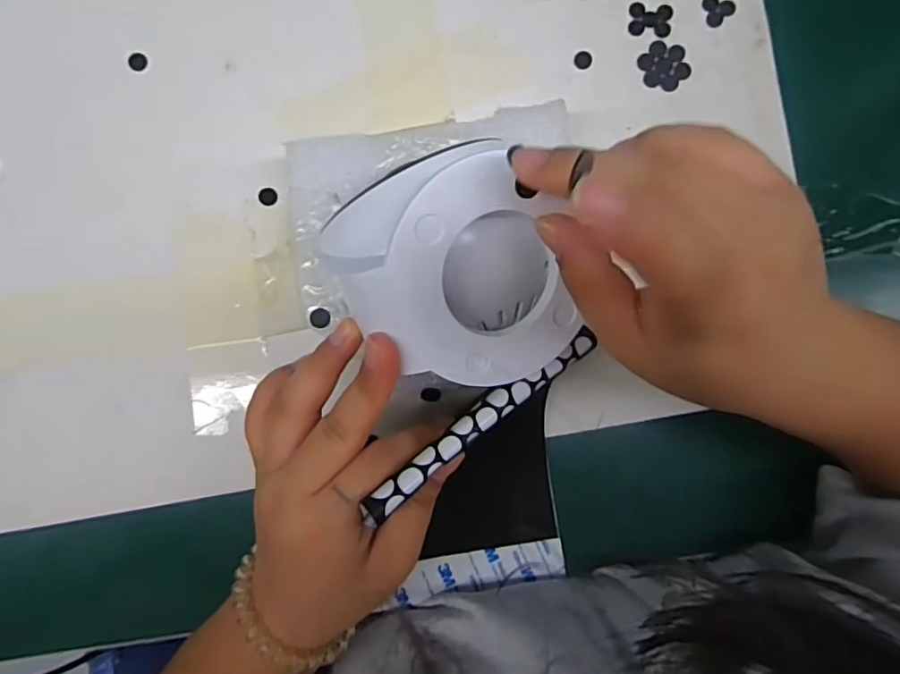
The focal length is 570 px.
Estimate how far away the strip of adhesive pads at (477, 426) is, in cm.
22.5
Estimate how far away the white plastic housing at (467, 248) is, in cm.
21.5
